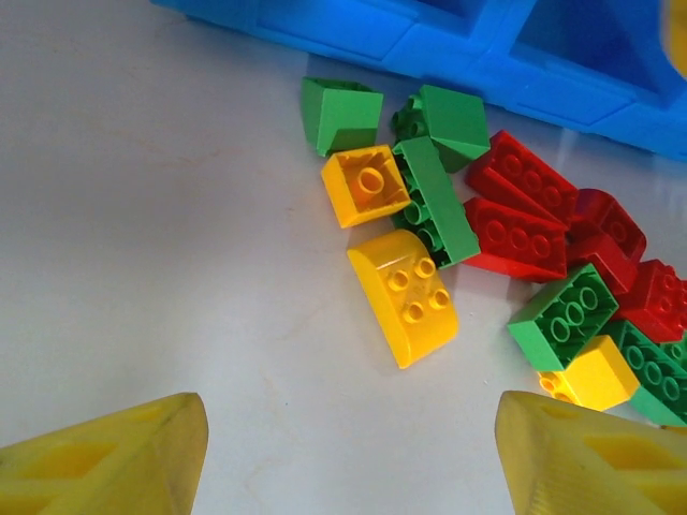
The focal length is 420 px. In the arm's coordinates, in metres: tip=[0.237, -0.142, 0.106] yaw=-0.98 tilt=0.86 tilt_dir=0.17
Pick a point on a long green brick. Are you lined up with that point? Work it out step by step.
Long green brick: at (573, 306)
Spot straight below the gripper: (256, 405)
Gap right in the picture: about 0.171 m
Gap up in the picture: about 0.049 m
Picture right, in the arm's axes = (cos(yaw), sin(yaw)) = (cos(-0.98), sin(-0.98)) = (0.557, -0.830)
Picture up, in the arm's axes = (-sin(yaw), cos(yaw)) = (0.830, 0.557)
Move = gap right * picture right + gap up * picture up = 0.171 * (0.557, -0.830) + 0.049 * (0.830, 0.557) = (0.136, -0.115) m
Goal = tip + move = (0.237, -0.142) + (0.136, -0.115) = (0.373, -0.257) m
Distance to move = sqrt(0.136^2 + (-0.115)^2) = 0.178 m
Lined up (within 0.02 m)? 0.178 >= 0.02, so no
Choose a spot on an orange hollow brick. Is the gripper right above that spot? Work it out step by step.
Orange hollow brick: at (363, 182)
Spot straight below the gripper: (256, 405)
Gap right in the picture: about 0.041 m
Gap up in the picture: about 0.100 m
Picture right, in the arm's axes = (cos(yaw), sin(yaw)) = (cos(-0.98), sin(-0.98)) = (0.557, -0.830)
Picture up, in the arm's axes = (-sin(yaw), cos(yaw)) = (0.830, 0.557)
Move = gap right * picture right + gap up * picture up = 0.041 * (0.557, -0.830) + 0.100 * (0.830, 0.557) = (0.106, 0.022) m
Goal = tip + move = (0.237, -0.142) + (0.106, 0.022) = (0.343, -0.120) m
Distance to move = sqrt(0.106^2 + 0.022^2) = 0.108 m
Lined up (within 0.02 m)? 0.108 >= 0.02, so no
